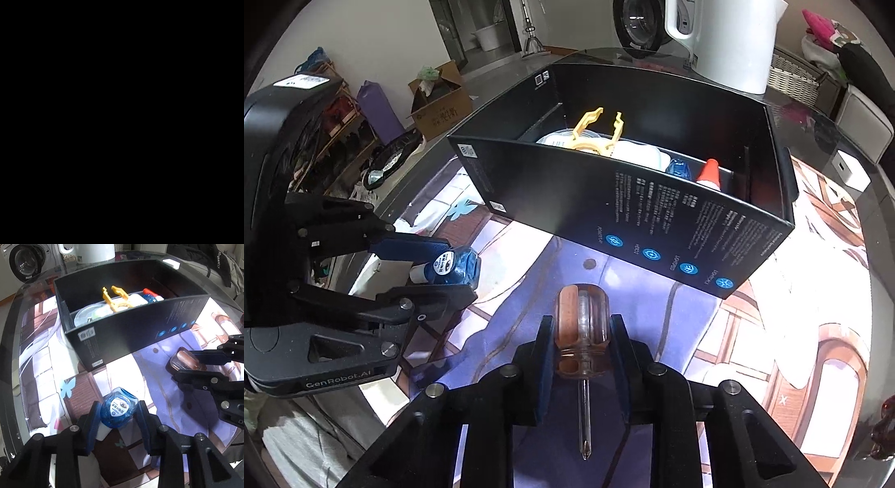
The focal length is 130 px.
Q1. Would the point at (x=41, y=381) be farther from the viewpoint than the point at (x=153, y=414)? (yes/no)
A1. Yes

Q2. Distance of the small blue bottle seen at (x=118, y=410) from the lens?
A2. 10.7 cm

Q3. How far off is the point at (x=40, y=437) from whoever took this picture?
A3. 5.8 cm

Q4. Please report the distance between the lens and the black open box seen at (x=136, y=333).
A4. 12.3 cm

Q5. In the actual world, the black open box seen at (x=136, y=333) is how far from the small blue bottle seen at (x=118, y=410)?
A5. 7.5 cm

